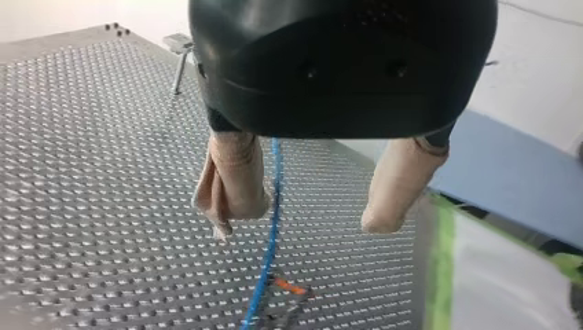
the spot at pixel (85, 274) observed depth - 0.429 m
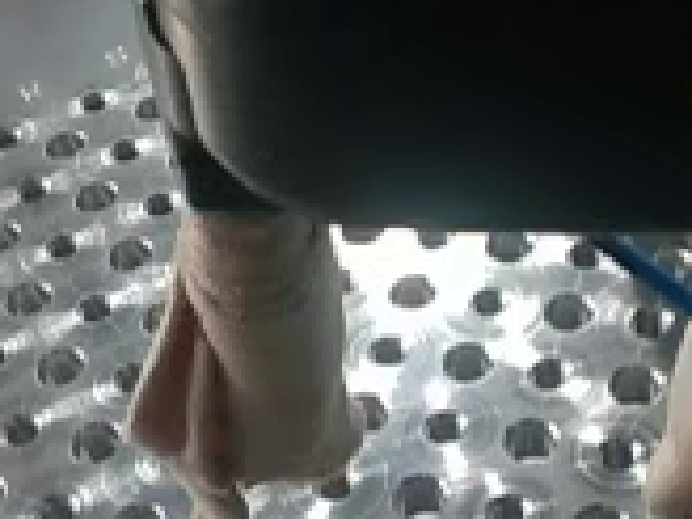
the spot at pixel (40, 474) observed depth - 0.213 m
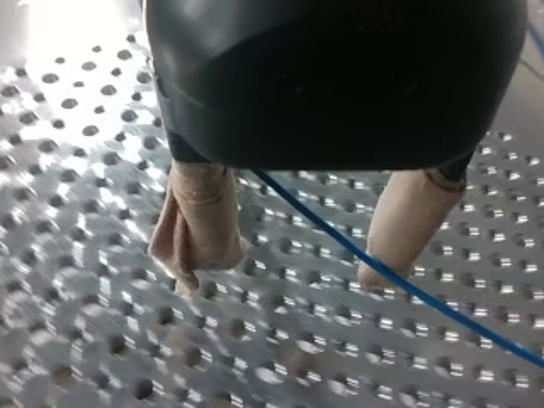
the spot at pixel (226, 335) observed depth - 0.197 m
